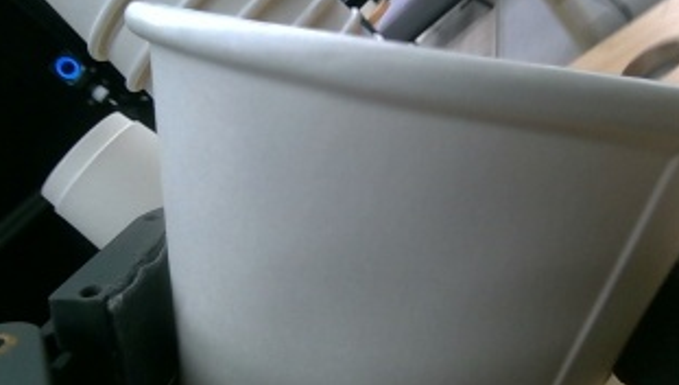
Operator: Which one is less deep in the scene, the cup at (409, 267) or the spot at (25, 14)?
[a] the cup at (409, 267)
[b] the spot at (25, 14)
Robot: [a]
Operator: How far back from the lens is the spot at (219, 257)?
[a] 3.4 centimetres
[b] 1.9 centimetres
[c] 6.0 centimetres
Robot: [c]
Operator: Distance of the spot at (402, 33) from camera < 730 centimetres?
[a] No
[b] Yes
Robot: [b]
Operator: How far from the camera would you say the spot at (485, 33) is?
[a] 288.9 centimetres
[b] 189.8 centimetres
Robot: [a]
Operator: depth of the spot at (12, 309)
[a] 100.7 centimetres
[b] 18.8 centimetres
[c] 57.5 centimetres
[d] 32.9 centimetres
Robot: [a]
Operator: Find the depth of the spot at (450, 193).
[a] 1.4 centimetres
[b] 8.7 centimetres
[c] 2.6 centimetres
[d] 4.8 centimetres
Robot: [d]
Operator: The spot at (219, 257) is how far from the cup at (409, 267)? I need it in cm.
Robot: 2.4 centimetres.
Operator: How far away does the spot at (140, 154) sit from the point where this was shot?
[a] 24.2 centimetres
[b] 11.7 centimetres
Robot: [a]
